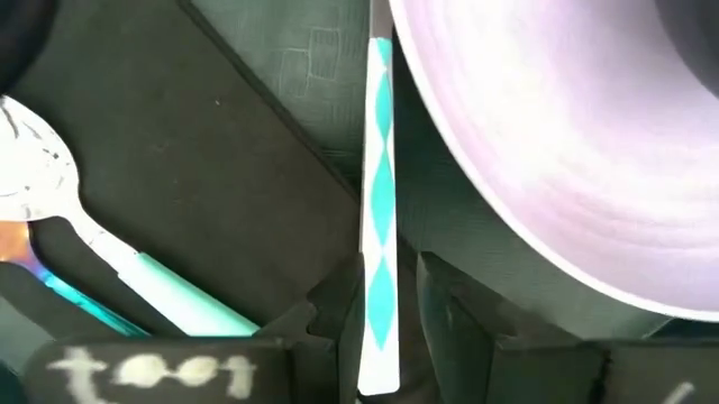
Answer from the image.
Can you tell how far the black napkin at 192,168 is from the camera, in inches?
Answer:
5.1 in
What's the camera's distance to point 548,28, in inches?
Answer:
5.0 in
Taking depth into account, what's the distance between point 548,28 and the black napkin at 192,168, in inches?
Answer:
5.3 in
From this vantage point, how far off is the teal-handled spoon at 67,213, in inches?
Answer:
5.0 in
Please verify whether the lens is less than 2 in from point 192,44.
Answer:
no
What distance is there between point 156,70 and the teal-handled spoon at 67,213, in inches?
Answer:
2.4 in
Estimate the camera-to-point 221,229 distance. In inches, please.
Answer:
5.3 in
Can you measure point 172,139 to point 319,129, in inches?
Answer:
2.0 in
